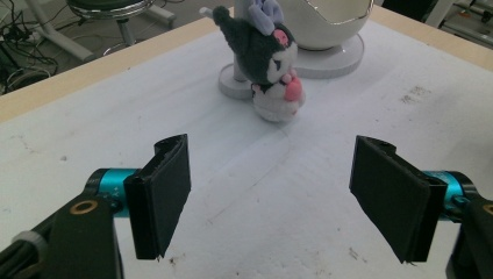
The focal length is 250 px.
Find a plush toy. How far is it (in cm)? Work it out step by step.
Pixel: (261, 41)
Edge pixels: (240, 69), (294, 44)
Span in the image = √((294 − 240)² + (69 − 44)²) = 60 px
Real span ≈ 5.8 cm
Distance from the camera = focal length × real span / span in the image = 250 × 5.8 / 60 = 24.2 cm
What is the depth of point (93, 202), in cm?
6.7
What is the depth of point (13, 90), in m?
1.20
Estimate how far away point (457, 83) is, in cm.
35.5
